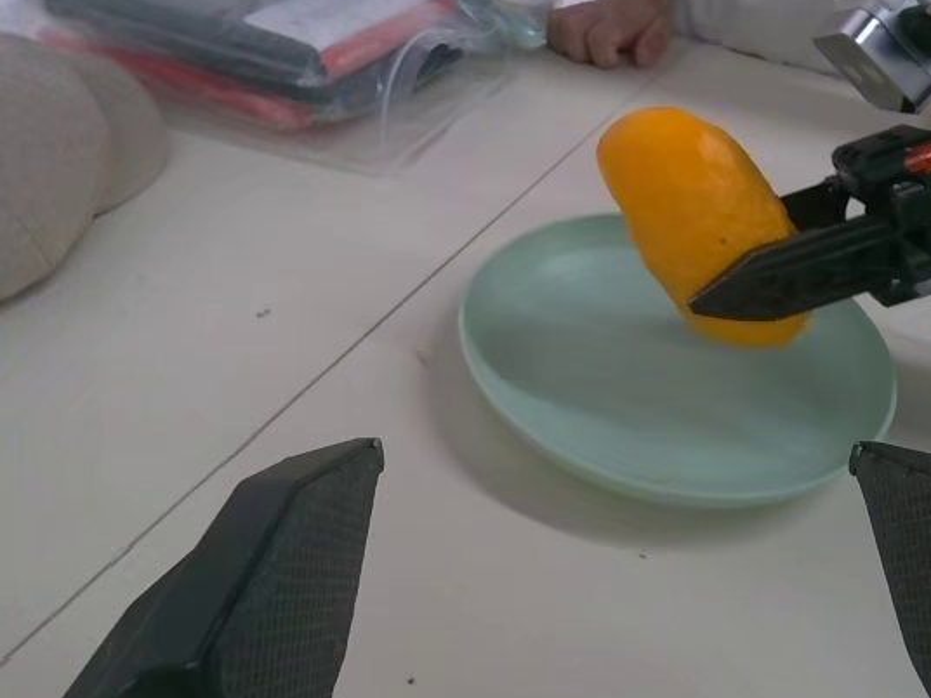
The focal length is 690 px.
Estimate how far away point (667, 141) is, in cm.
23.2
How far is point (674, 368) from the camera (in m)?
0.294
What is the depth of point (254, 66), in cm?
39.6
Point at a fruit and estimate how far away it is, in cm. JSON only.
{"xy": [700, 207], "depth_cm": 23.4}
